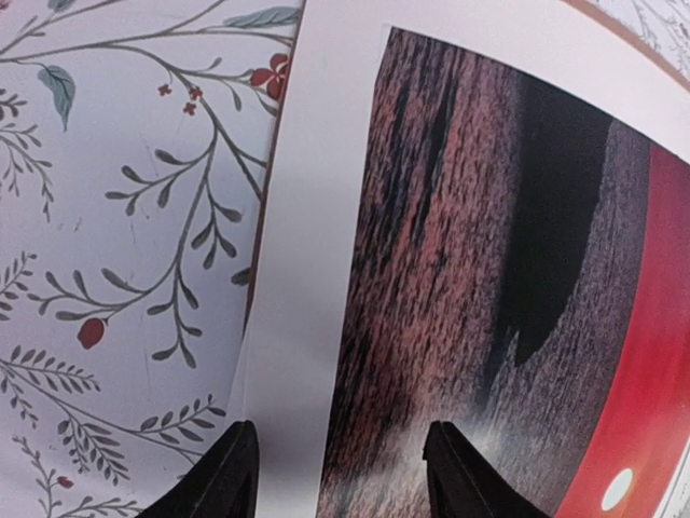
1. Straight-line distance, the spot at pixel column 218, row 427 to the spot at pixel column 491, row 71, in centimeters? Leave out the unit.
14.6
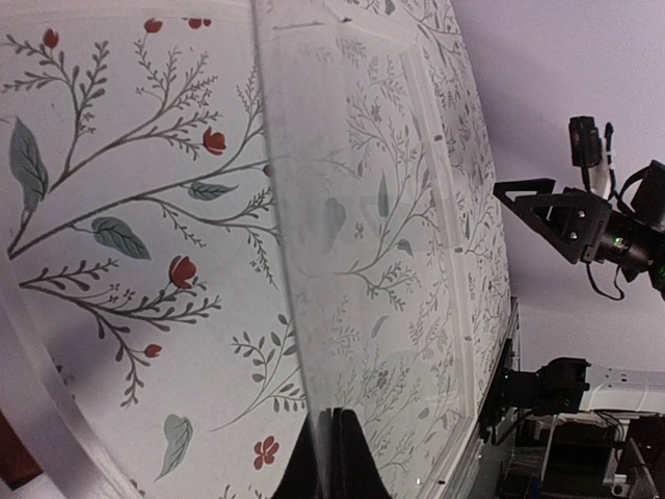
2. Straight-line distance, the spot at pixel column 457, row 452 to the spot at pixel column 190, row 218, in centimeters? Leave out the unit.
37.7
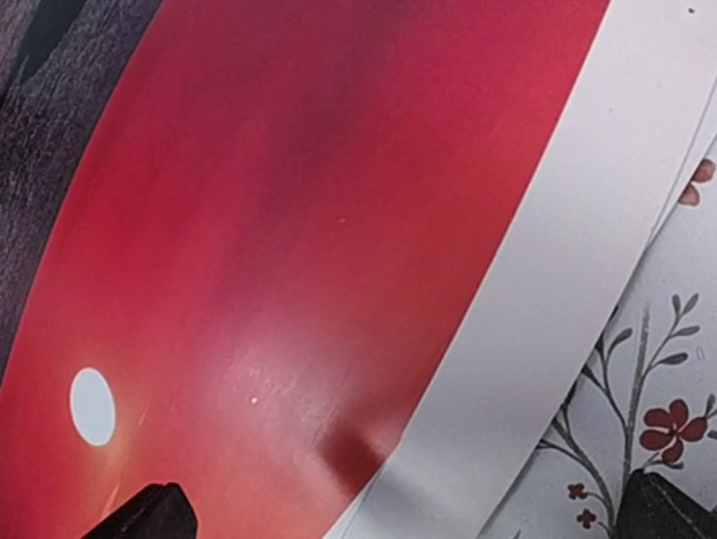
3. Straight-line distance, the spot at pixel column 394, row 78 to the spot at pixel column 62, row 262, in centimeters? Leave out the unit.
12.4
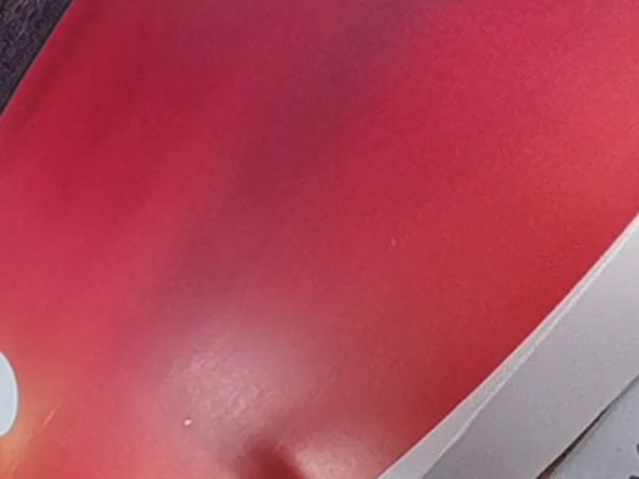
4. Straight-line distance, the spot at pixel column 591, row 414 to the spot at pixel column 574, row 448, in centimeters? Leave out the unit.
0.6
